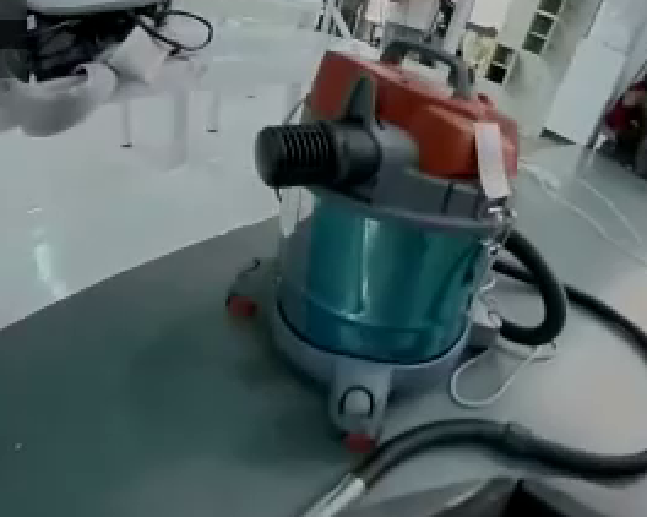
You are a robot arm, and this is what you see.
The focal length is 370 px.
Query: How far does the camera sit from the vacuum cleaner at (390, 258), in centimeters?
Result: It's 40.3 cm away.
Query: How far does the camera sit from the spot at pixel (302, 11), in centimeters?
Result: It's 146.2 cm away.
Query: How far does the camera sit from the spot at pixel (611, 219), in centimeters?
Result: It's 137.7 cm away.
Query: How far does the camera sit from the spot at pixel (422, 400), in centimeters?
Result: It's 55.3 cm away.
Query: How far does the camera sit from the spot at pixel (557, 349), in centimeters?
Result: It's 65.3 cm away.
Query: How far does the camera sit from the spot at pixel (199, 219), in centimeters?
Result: It's 115.8 cm away.
